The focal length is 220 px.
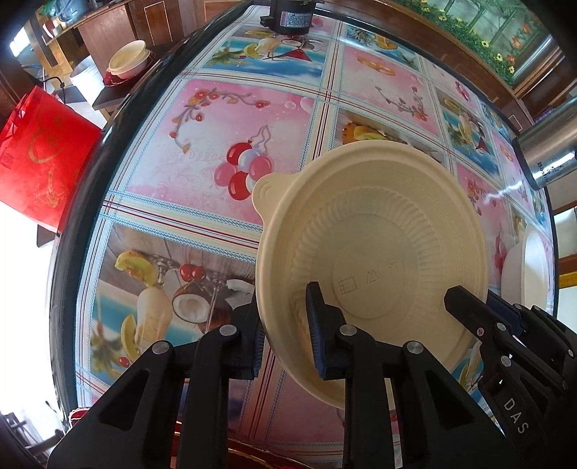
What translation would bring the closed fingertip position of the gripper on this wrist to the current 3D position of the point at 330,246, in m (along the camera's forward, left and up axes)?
(0.001, -0.027, 0.028)

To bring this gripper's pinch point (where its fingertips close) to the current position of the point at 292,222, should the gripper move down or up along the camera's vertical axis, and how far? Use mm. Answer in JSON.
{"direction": "up", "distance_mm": 41}

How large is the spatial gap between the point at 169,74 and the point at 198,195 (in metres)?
0.153

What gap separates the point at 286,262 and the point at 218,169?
0.275 ft

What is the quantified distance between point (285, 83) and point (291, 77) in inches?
0.52

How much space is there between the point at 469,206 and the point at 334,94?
0.153m

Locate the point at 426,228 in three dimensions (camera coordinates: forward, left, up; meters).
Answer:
(0.130, -0.096, 0.005)

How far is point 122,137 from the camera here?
140mm

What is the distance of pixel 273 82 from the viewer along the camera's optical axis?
0.170 metres

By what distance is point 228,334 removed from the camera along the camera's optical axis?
7.4 centimetres

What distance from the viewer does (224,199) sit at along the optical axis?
0.460ft

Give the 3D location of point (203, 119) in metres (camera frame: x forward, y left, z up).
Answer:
(0.153, 0.067, 0.094)

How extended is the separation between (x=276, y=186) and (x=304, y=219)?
0.025 metres

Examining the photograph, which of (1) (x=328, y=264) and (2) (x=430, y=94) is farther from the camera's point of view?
(2) (x=430, y=94)

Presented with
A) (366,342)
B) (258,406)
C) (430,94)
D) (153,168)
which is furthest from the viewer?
(430,94)

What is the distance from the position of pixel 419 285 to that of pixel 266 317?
4.35 inches

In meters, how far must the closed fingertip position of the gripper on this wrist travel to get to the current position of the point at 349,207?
0.065

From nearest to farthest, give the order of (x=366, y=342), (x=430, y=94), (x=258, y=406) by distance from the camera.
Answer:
(x=366, y=342), (x=258, y=406), (x=430, y=94)

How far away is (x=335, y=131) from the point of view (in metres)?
0.165

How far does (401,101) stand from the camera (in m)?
0.192

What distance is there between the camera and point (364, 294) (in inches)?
5.22

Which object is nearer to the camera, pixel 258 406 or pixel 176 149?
pixel 258 406

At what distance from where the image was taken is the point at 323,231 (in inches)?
5.06

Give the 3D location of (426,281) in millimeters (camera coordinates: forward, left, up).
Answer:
(130, -98, -32)

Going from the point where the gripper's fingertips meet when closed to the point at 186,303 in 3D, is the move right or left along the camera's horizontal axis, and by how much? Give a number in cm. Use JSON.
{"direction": "left", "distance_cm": 6.1}

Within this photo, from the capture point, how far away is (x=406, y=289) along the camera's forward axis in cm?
13.3
